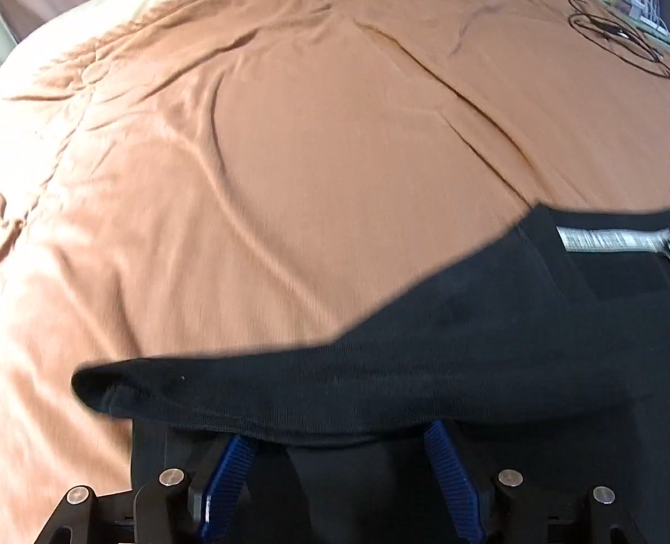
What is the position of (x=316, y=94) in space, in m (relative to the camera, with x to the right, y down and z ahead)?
(-0.013, -0.122, 0.211)

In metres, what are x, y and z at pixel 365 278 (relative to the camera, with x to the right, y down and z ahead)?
(0.011, 0.002, 0.125)

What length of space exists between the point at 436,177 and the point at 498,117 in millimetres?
72

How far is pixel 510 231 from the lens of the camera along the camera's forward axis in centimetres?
13.0

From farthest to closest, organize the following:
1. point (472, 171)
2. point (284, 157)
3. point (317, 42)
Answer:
point (317, 42)
point (284, 157)
point (472, 171)

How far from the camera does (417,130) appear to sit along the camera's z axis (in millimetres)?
170

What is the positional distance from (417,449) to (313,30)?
38.7 cm

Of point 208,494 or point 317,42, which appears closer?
point 208,494

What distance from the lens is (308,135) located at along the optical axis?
18.2 centimetres

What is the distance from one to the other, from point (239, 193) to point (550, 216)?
15.0 cm

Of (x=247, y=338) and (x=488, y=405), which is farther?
(x=247, y=338)

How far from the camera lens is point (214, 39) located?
0.34 m

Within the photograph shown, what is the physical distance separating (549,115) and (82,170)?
1.215ft

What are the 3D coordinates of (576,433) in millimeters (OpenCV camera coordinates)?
(86, 54, 88)

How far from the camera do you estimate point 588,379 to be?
93 millimetres

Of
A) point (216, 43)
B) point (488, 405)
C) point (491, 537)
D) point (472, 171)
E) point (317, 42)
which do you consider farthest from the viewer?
point (216, 43)

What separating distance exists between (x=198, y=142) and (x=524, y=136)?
0.20 metres

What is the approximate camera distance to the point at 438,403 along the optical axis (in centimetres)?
9.8

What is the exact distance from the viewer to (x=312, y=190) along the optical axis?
0.16 m

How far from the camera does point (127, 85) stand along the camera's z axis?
0.34 m

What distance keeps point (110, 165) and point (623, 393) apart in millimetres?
349

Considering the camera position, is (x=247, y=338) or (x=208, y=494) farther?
(x=247, y=338)

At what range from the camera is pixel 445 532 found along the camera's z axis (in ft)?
0.27
